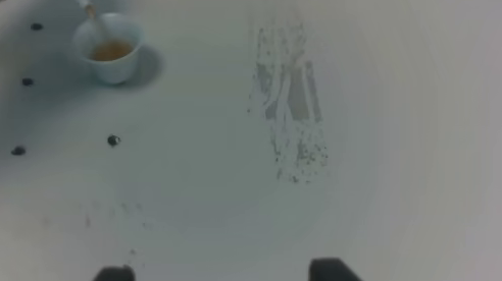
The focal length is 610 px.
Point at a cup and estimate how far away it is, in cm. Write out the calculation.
Pixel: (113, 26)
Endpoints: (82, 23), (137, 67)
Span in the image = √((137 - 82)² + (67 - 23)²) = 70 px
Actual span ≈ 5.6 cm
Distance = focal length · actual span / span in the image = 610 · 5.6 / 70 = 48.8 cm
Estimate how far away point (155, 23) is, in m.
0.557
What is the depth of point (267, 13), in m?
0.553
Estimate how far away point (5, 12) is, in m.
0.585
